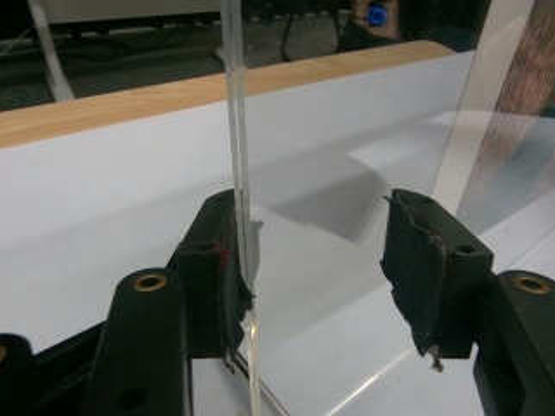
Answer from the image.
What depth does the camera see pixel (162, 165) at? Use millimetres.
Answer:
Somewhere near 272 mm.
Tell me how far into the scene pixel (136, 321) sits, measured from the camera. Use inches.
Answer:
Roughly 2.4 in from the viewpoint.
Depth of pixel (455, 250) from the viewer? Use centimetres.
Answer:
I'd estimate 7.4 cm.
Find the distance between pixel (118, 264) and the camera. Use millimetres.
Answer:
Approximately 207 mm.
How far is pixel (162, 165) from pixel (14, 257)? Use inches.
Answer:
Approximately 4.2 in.
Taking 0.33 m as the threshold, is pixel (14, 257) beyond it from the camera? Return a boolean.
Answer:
false
